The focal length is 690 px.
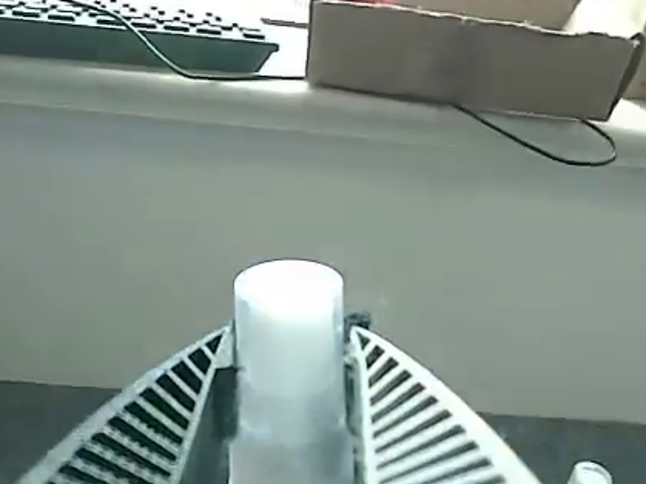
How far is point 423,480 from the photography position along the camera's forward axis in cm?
9.5

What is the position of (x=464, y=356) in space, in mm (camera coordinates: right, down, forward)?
(114, 93, 572)

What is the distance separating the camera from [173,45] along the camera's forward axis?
42.7 centimetres

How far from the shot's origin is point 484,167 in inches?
19.67

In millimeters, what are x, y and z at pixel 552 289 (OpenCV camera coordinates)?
(176, 36, 553)

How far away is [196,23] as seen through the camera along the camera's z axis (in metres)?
0.447

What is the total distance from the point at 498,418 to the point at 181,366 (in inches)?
20.89

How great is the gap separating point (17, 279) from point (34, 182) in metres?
0.081

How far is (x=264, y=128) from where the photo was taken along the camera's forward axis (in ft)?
1.485

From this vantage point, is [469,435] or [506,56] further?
[506,56]

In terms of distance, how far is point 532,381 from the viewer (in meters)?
0.591

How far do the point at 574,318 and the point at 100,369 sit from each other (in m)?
0.376

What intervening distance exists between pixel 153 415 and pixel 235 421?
0.024m

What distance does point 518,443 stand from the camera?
0.586m

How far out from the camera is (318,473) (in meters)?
0.135

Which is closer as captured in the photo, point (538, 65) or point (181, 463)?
point (181, 463)

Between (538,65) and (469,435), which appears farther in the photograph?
(538,65)

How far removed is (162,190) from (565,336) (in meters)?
0.338

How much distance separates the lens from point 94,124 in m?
0.452

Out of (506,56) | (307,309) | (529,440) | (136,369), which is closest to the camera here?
(307,309)

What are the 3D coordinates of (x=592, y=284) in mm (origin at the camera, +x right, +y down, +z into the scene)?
(206, 33, 554)

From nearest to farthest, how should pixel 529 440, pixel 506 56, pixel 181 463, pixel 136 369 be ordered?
pixel 181 463, pixel 506 56, pixel 136 369, pixel 529 440

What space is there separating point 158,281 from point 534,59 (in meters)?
0.296
